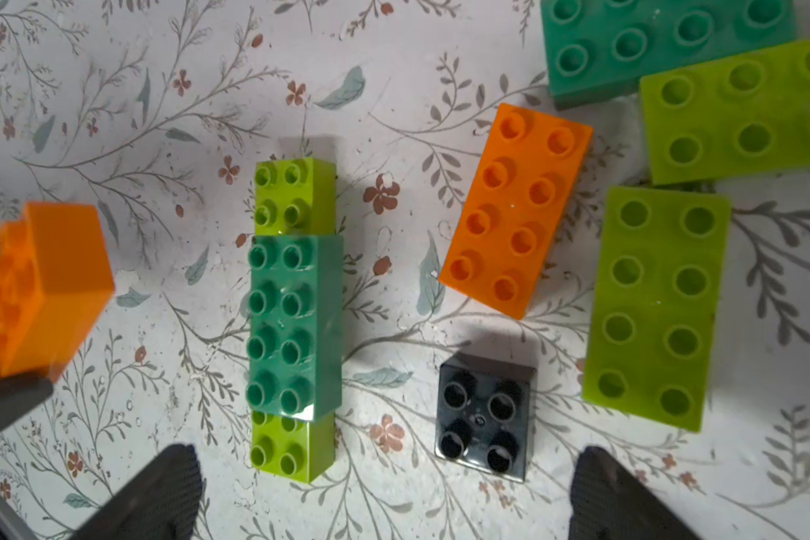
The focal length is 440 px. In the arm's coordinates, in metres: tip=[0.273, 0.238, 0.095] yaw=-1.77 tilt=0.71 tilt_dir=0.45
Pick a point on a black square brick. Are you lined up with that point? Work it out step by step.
Black square brick: pixel (483, 427)
Where the gripper would land if lowered straight down: (472, 398)
Offset right in the image ≈ 0.003 m
Offset up in the image ≈ -0.009 m
Image right, in the arm's axes = (cos(yaw), sin(yaw)) = (cos(-1.77), sin(-1.77)) = (-0.198, -0.980)
Image up, in the arm's axes = (-sin(yaw), cos(yaw)) = (0.980, -0.198)
Move = offset right × image right + offset up × image up = 0.003 × (-0.198, -0.980) + (-0.009) × (0.980, -0.198) = (-0.009, -0.001) m
Goal = tip + move = (0.273, 0.238) + (-0.009, -0.001) = (0.264, 0.237) m
Distance to move = √((-0.009)² + (-0.001)²) = 0.009 m
Lined up (within 0.02 m)? 0.009 < 0.02, so yes
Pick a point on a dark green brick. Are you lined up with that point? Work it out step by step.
Dark green brick: pixel (295, 316)
Where the gripper would land if lowered straight down: (472, 398)
Offset right in the image ≈ -0.058 m
Offset up in the image ≈ 0.025 m
Image right, in the arm's axes = (cos(yaw), sin(yaw)) = (cos(-1.77), sin(-1.77)) = (-0.198, -0.980)
Image up, in the arm's axes = (-sin(yaw), cos(yaw)) = (0.980, -0.198)
Move = offset right × image right + offset up × image up = -0.058 × (-0.198, -0.980) + 0.025 × (0.980, -0.198) = (0.036, 0.052) m
Goal = tip + move = (0.273, 0.238) + (0.036, 0.052) = (0.309, 0.290) m
Distance to move = √(0.036² + 0.052²) = 0.063 m
Lined up (within 0.02 m)? 0.063 ≥ 0.02, so no
